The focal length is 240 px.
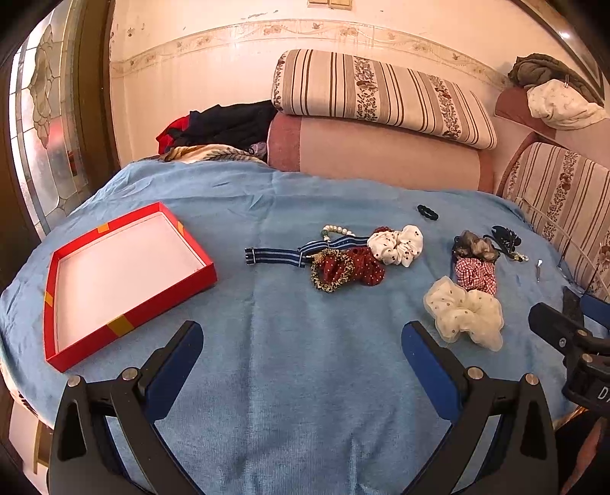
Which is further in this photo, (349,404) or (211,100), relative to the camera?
(211,100)

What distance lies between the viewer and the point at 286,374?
7.79 inches

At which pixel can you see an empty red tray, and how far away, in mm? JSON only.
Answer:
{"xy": [114, 267], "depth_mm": 278}

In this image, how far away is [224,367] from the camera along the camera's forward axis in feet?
0.647

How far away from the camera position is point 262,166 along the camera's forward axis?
2.111 feet

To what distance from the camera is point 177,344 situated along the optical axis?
81mm

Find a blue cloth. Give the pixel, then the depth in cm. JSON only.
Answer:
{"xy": [290, 381], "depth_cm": 19.2}

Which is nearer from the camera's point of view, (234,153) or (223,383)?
(223,383)

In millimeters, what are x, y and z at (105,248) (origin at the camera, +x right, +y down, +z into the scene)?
(-355, -12, 309)

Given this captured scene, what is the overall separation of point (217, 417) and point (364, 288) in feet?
0.762

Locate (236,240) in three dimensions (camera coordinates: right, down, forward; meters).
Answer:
(-0.106, -0.023, 0.360)

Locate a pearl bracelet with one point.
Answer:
(337, 229)

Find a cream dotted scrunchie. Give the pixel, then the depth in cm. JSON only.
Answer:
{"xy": [463, 312], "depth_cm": 21.0}

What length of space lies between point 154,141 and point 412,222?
118.8 centimetres

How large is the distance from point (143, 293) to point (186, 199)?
0.288 metres

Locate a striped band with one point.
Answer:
(275,256)

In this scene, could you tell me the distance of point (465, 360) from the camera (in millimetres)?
205

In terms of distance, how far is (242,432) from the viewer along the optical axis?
0.486 ft

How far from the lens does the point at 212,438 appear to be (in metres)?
0.140

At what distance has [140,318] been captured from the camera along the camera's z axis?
0.213 metres

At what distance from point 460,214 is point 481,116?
441 millimetres

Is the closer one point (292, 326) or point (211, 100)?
point (292, 326)
